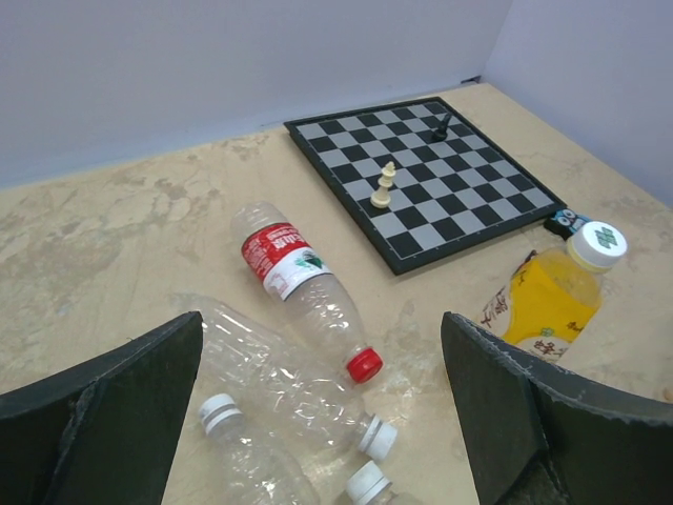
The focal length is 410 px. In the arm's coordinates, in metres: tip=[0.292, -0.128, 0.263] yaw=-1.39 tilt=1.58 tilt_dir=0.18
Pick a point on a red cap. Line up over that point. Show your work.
Red cap: pixel (365, 365)
Where the gripper would land: (292, 477)
Gap right in the picture ~ 0.058 m
Gap up in the picture ~ 0.092 m
Picture right, in the arm's axes = (cos(yaw), sin(yaw)) = (cos(-1.39), sin(-1.39)) = (0.180, -0.984)
Picture up, in the arm's axes = (-sin(yaw), cos(yaw)) = (0.984, 0.180)
Move = gap right * picture right + gap up * picture up = 0.058 * (0.180, -0.984) + 0.092 * (0.984, 0.180) = (0.101, -0.041) m
New position = tip + move = (0.292, -0.128) + (0.101, -0.041) = (0.393, -0.169) m
Distance to move = sqrt(0.101**2 + (-0.041)**2) = 0.109 m
Lined up before the move (within 0.02 m)? 0.109 >= 0.02, so no
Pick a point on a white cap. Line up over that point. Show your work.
White cap: pixel (376, 442)
Where the gripper would land: (292, 477)
Gap right in the picture ~ 0.065 m
Gap up in the picture ~ 0.028 m
Picture right, in the arm's axes = (cos(yaw), sin(yaw)) = (cos(-1.39), sin(-1.39)) = (0.180, -0.984)
Picture up, in the arm's axes = (-sin(yaw), cos(yaw)) = (0.984, 0.180)
Move = gap right * picture right + gap up * picture up = 0.065 * (0.180, -0.984) + 0.028 * (0.984, 0.180) = (0.039, -0.059) m
New position = tip + move = (0.292, -0.128) + (0.039, -0.059) = (0.331, -0.187) m
Distance to move = sqrt(0.039**2 + (-0.059)**2) = 0.071 m
Lined up before the move (within 0.02 m)? 0.071 >= 0.02, so no
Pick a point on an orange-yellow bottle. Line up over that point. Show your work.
Orange-yellow bottle: pixel (550, 299)
Where the gripper would land: (292, 477)
Gap right in the picture ~ 0.171 m
Gap up in the picture ~ 0.090 m
Picture right, in the arm's axes = (cos(yaw), sin(yaw)) = (cos(-1.39), sin(-1.39)) = (0.180, -0.984)
Picture up, in the arm's axes = (-sin(yaw), cos(yaw)) = (0.984, 0.180)
Move = gap right * picture right + gap up * picture up = 0.171 * (0.180, -0.984) + 0.090 * (0.984, 0.180) = (0.119, -0.152) m
New position = tip + move = (0.292, -0.128) + (0.119, -0.152) = (0.411, -0.280) m
Distance to move = sqrt(0.119**2 + (-0.152)**2) = 0.193 m
Lined up before the move (within 0.02 m)? 0.193 >= 0.02, so no
